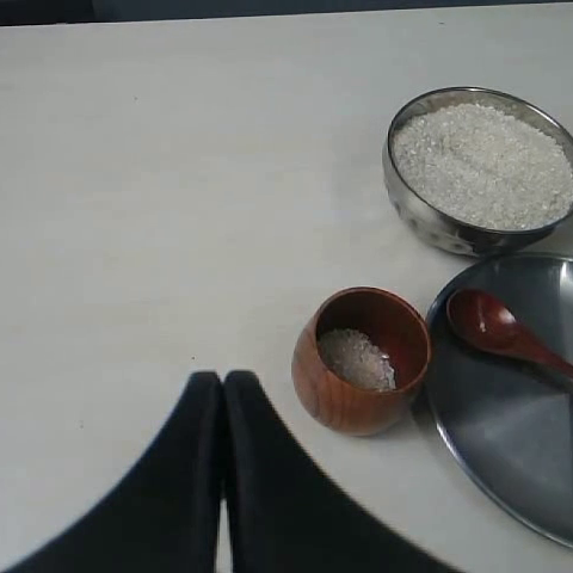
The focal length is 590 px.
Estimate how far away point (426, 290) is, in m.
0.436
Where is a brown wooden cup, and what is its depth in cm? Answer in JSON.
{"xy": [343, 406], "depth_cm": 32.6}
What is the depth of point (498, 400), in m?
0.385
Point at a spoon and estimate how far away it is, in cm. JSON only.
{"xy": [481, 321], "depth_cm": 41.1}
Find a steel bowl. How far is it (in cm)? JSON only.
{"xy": [436, 227], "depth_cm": 40.4}
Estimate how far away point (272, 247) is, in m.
0.453
